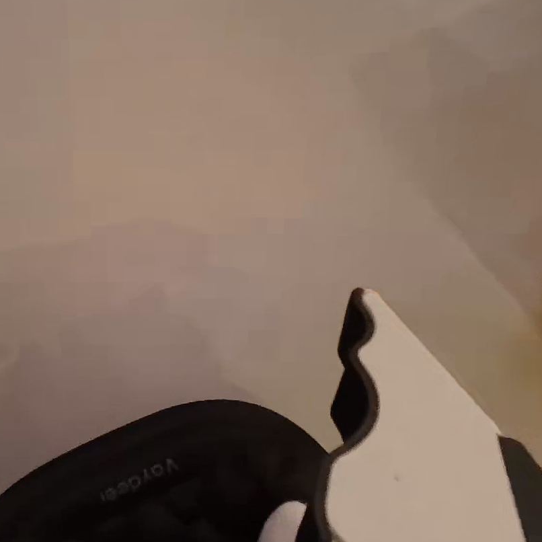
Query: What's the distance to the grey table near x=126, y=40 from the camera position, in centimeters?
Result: About 24.7 centimeters.
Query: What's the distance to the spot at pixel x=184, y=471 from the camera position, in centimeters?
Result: About 14.4 centimeters.
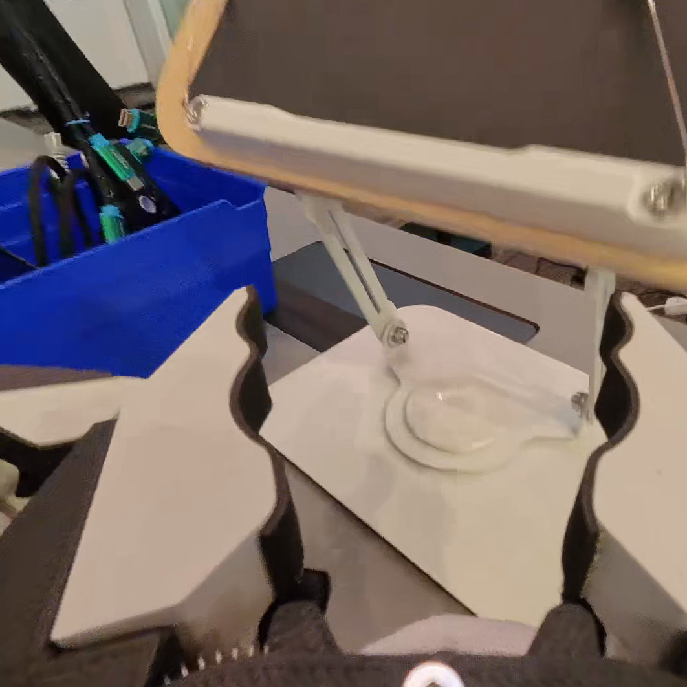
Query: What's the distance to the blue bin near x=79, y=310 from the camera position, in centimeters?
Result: About 33.4 centimeters.
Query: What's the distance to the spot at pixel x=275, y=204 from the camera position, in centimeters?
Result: About 62.9 centimeters.
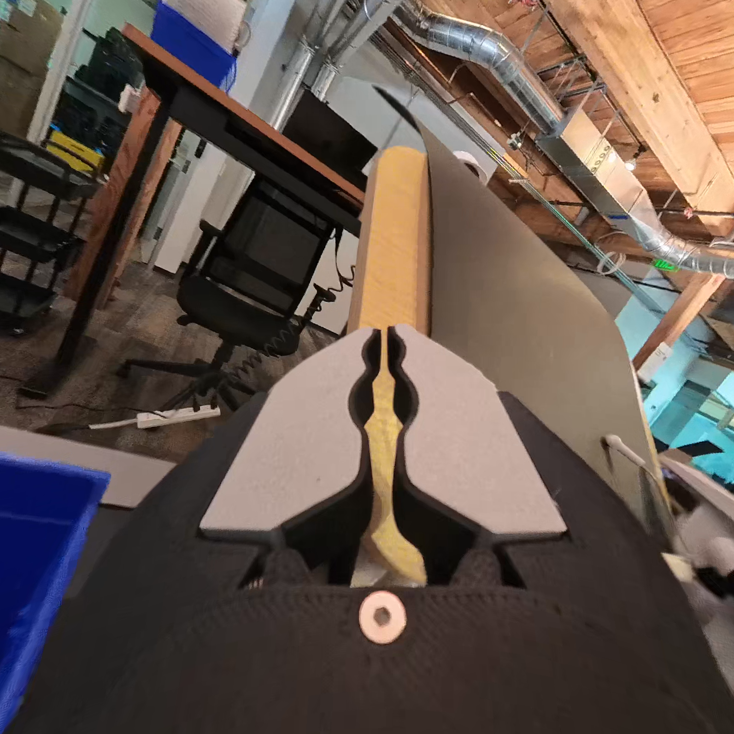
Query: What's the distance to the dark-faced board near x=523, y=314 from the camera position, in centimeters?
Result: About 23.9 centimeters.
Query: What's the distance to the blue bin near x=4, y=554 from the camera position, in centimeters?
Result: About 17.2 centimeters.
